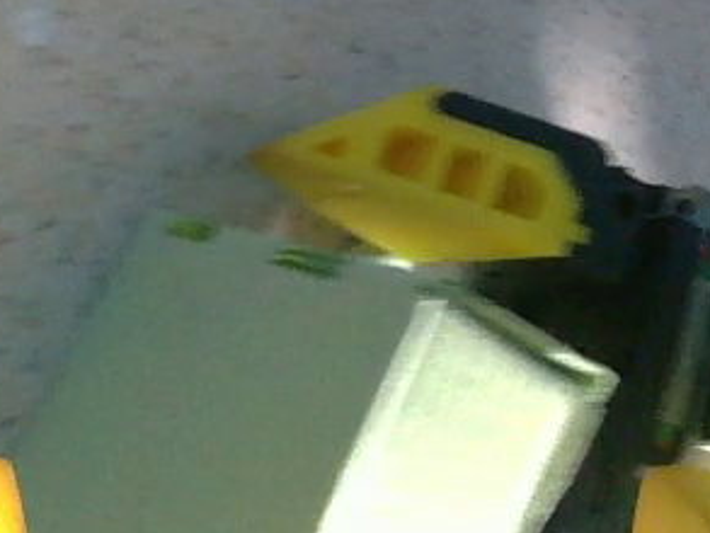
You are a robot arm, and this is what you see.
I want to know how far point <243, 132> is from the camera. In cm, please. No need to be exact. Roughly 22 cm
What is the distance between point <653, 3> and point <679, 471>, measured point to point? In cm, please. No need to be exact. Roughly 25 cm
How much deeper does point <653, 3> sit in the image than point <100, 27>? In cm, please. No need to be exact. Roughly 11 cm
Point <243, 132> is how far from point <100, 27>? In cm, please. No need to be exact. Roughly 4 cm
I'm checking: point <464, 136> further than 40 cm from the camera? No
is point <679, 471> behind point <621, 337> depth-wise No
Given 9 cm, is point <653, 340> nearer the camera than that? No
